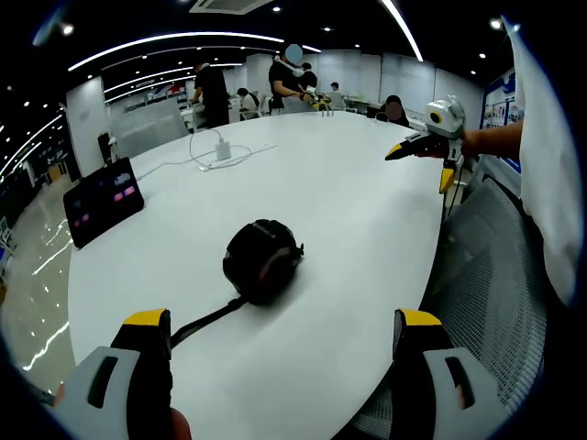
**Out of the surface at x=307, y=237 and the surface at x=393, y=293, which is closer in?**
the surface at x=393, y=293

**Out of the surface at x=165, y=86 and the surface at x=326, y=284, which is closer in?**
the surface at x=326, y=284

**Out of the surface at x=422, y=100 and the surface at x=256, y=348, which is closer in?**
the surface at x=256, y=348

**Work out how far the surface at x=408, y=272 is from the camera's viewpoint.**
0.249 m

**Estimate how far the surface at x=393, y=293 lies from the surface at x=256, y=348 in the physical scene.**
0.191 m

